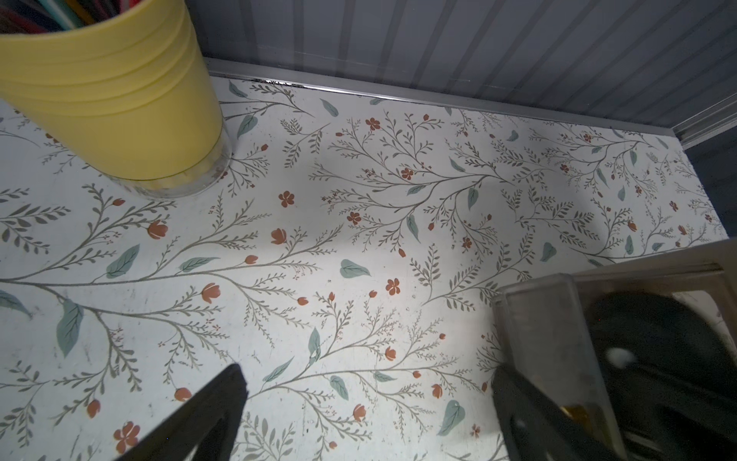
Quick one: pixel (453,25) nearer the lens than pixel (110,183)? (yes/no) no
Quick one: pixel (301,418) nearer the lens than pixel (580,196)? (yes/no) yes
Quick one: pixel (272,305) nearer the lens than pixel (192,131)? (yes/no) no
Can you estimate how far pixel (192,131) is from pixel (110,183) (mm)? 122 mm
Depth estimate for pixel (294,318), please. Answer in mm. 239 mm
